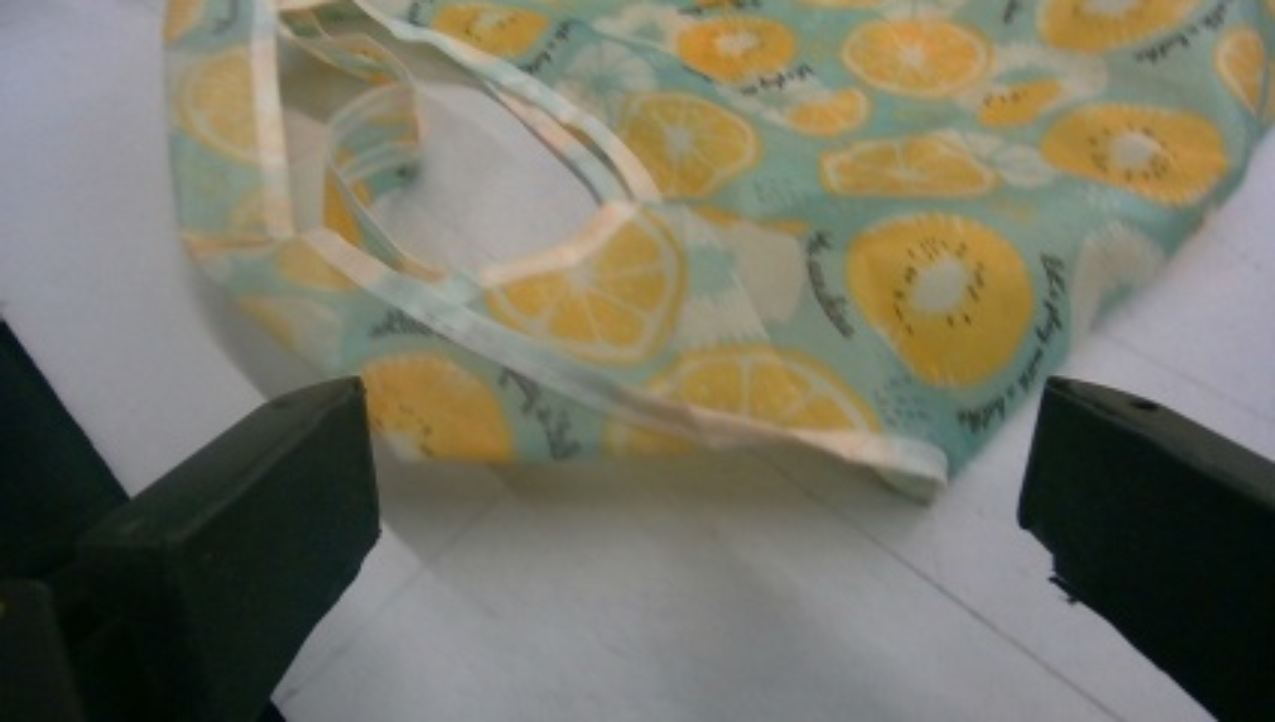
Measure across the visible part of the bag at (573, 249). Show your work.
Actual size ≈ 26.5 cm
Opposite edges: (190, 249), (1174, 249)
Apparent size = 1174 − 190 = 984 px
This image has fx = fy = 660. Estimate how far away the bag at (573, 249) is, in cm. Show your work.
Depth = focal length × actual size / apparent size = 660 × 26.5 / 984 = 17.8 cm
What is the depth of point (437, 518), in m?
0.154
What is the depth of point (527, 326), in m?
0.137
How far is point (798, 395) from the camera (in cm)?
13.7
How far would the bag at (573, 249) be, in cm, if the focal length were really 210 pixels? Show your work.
Depth = focal length × actual size / apparent size = 210 × 26.5 / 984 = 5.7 cm
